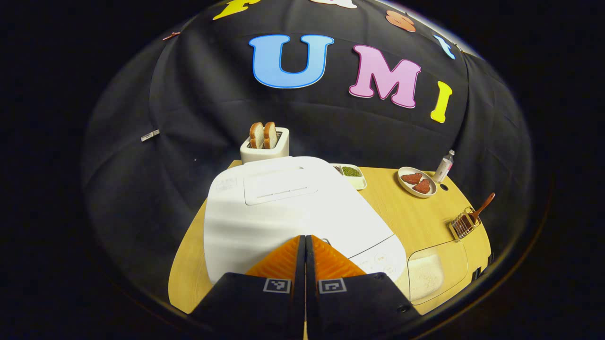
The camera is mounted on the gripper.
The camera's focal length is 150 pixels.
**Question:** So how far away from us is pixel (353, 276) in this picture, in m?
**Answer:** Roughly 0.065 m.

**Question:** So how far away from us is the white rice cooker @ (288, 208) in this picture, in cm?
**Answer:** Depth: 18.6 cm.

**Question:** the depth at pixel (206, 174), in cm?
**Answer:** 69.6 cm, roughly.

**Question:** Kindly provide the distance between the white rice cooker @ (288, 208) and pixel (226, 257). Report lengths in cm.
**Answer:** 10.3 cm or so.

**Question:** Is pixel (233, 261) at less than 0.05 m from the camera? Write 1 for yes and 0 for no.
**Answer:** 0

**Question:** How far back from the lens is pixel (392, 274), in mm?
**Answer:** 99 mm from the camera.

